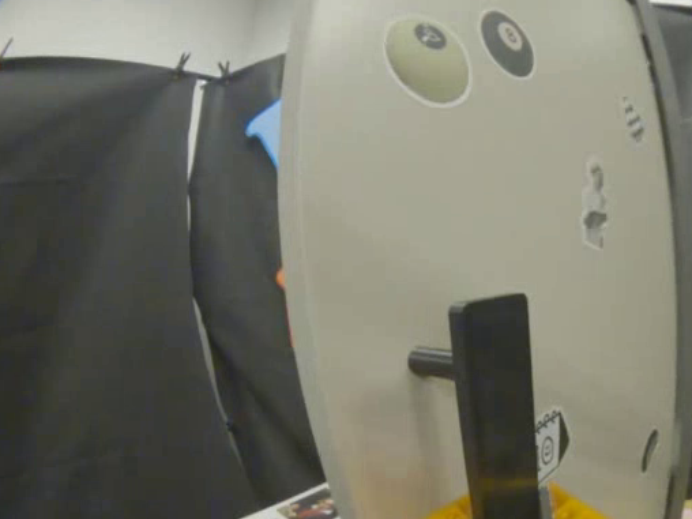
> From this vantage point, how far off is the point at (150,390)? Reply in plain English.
About 38.7 inches from the camera.
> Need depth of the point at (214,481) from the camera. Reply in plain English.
Close to 39.5 inches.
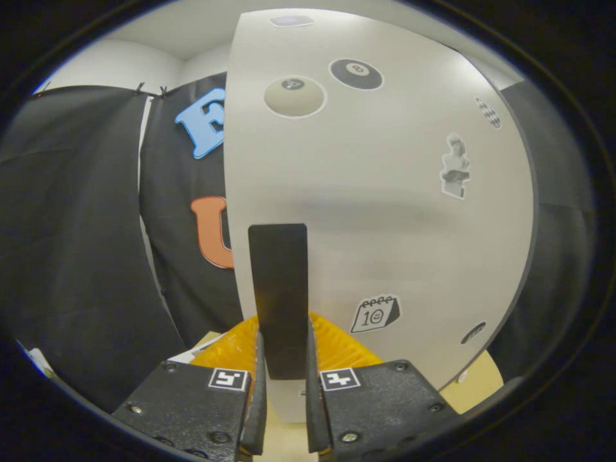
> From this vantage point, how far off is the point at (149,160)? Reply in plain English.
About 26.4 inches from the camera.
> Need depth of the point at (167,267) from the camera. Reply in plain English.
Close to 27.9 inches.
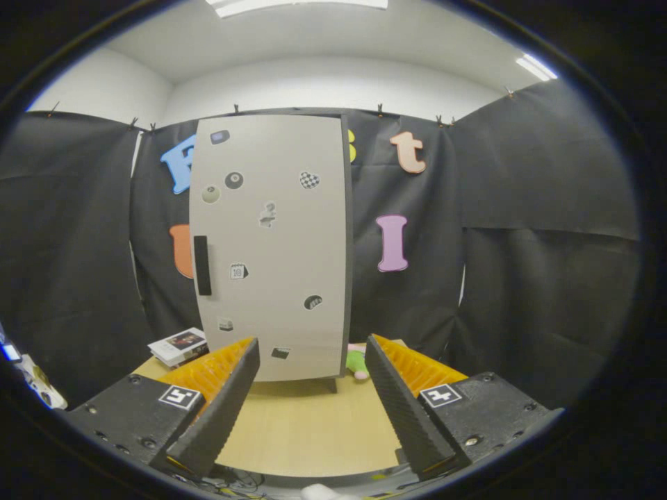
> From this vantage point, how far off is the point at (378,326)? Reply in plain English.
About 42.2 inches from the camera.
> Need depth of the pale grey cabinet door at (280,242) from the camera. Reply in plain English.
Close to 17.3 inches.
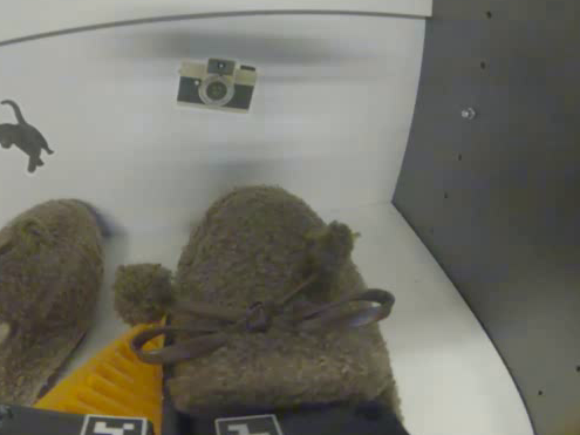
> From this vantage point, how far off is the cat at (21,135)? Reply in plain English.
About 6.7 inches from the camera.
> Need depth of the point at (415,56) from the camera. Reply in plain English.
Close to 8.1 inches.
